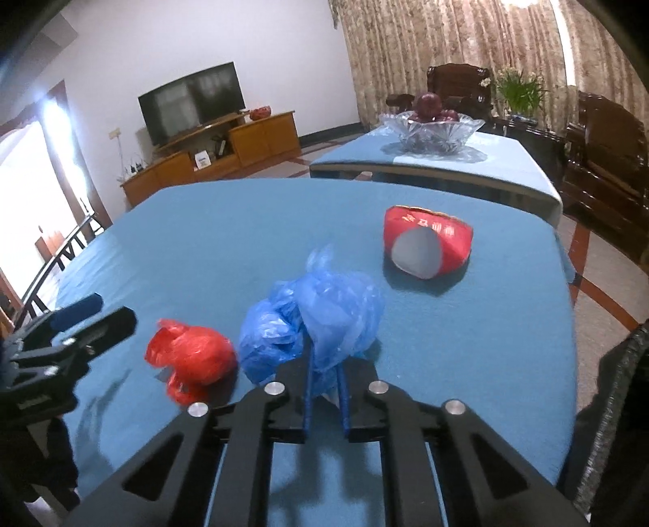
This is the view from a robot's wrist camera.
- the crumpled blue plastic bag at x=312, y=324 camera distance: 120 millimetres
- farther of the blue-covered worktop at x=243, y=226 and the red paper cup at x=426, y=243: the blue-covered worktop
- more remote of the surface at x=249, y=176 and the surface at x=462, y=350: the surface at x=249, y=176
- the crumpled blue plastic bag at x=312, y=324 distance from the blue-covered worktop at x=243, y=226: 290 millimetres
